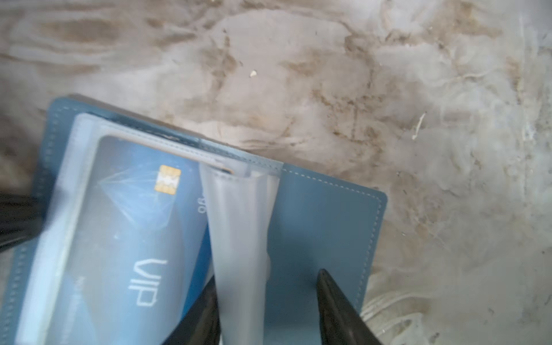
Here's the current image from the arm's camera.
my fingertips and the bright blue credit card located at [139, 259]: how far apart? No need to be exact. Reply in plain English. 61 millimeters from the fingertips.
